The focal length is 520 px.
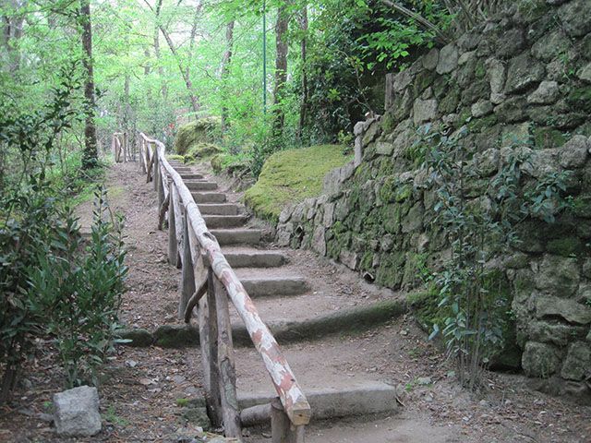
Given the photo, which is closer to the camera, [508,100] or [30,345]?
[30,345]

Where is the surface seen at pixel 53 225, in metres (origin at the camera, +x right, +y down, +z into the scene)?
(-1.48, 0.03, 3.18)

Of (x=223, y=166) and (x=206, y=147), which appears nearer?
(x=223, y=166)

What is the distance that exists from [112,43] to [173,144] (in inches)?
158

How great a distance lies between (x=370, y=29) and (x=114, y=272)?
6046mm

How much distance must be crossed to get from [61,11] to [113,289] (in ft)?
25.8

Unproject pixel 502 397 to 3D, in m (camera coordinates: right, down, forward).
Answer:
(1.34, 1.14, 3.37)

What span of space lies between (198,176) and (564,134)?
7855 millimetres

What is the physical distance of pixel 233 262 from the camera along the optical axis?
19.8ft

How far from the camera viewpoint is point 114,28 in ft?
48.6

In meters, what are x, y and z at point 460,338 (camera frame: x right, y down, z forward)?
(1.10, 0.78, 3.48)

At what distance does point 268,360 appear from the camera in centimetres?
224

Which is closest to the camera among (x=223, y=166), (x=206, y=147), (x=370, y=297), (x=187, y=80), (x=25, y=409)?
(x=25, y=409)

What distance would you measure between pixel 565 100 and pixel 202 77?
1535 centimetres

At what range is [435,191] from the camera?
3.95 metres

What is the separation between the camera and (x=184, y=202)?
192 inches

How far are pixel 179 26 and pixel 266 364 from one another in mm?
24656

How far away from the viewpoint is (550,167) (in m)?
3.31

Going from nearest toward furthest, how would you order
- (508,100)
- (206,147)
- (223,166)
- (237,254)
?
(508,100), (237,254), (223,166), (206,147)

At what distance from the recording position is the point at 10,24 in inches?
507

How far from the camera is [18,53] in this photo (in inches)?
430

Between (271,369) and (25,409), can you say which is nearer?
(271,369)

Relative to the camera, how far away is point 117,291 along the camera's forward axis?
3.28m
